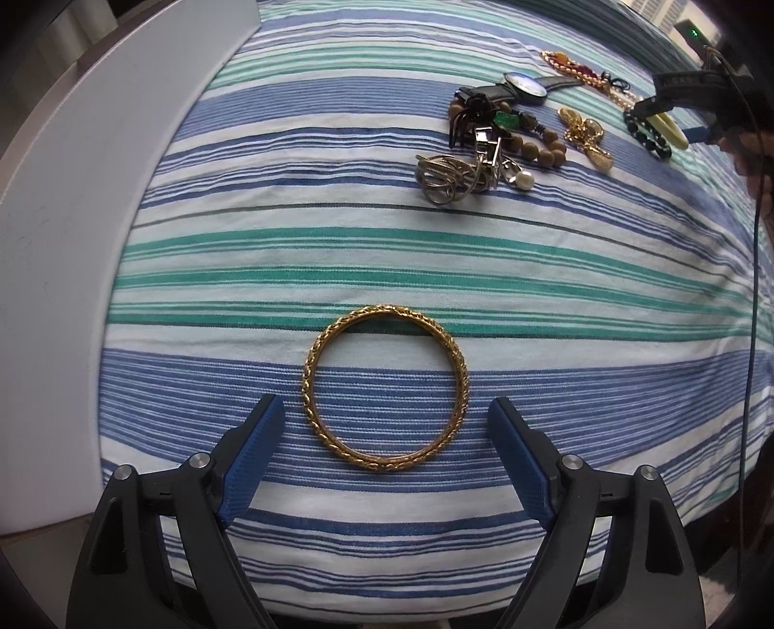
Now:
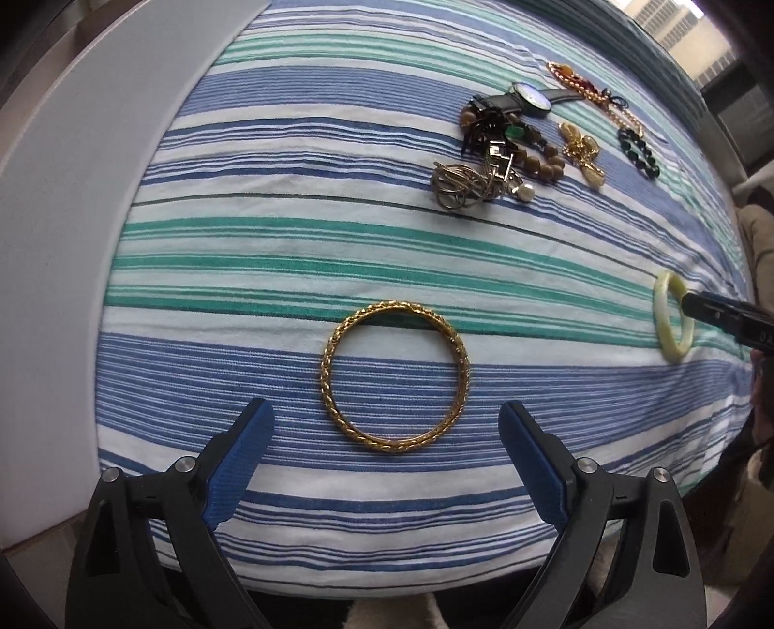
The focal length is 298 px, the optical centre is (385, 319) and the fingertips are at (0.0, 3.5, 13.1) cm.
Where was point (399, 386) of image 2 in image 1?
[389, 398]
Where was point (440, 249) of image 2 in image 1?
[432, 248]
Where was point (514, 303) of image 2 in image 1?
[518, 300]
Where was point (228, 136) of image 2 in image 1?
[217, 155]
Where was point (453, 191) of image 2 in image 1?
[443, 186]
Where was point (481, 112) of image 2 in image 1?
[466, 102]
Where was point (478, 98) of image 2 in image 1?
[464, 90]
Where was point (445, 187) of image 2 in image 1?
[433, 183]
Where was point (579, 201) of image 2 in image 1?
[586, 186]
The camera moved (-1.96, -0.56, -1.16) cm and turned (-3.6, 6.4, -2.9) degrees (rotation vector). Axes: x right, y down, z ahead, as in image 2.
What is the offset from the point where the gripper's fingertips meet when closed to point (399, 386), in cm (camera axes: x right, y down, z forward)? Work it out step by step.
In image 1: (389, 398)
Lens distortion: small
Without the rotation = (389, 398) rotated by (3.6, -6.4, 2.9) degrees = (352, 378)
Parallax in x = 352 − 399 = -47 px
Pixels from centre = 352 − 385 = -33 px
Depth = (focal length × move right − pixels from centre × move ahead) / parallax = (298 × (-1.96) − (-33) × (-1.16)) / (-47) = (-584.08 − 38.28) / (-47) = -622.36 / (-47) = 13.2 cm
Right of the camera = (x − centre x) × depth / focal length = (399 − 385) × 13.2 / 298 = 0.6 cm
Down from the camera = (y − centre y) × depth / focal length = (386 − 319) × 13.2 / 298 = 3.0 cm
From the fingertips = (right, down, depth) − fingertips = (0.6, 3.0, 13.2) − (0.0, 3.5, 13.1) = (0.6, -0.5, 0.1) cm
Would the fingertips close on that exact spot? yes
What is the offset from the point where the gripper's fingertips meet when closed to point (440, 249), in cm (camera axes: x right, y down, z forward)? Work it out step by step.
In image 1: (432, 248)
Lens distortion: small
Without the rotation = (432, 248) rotated by (3.6, -6.4, 2.9) degrees = (403, 231)
Parallax in x = 403 − 440 = -37 px
Pixels from centre = 403 − 385 = 18 px
Depth = (focal length × move right − pixels from centre × move ahead) / parallax = (298 × (-1.96) − 18 × (-1.16)) / (-37) = (-584.08 − (-20.88)) / (-37) = -563.2 / (-37) = 15.2 cm
Right of the camera ≈ 2.9 cm
Down from the camera ≈ -3.7 cm
From the fingertips = (right, down, depth) − fingertips = (2.9, -3.7, 15.2) − (0.0, 3.5, 13.1) = (2.9, -7.2, 2.1) cm
Would the fingertips close on that exact spot? no
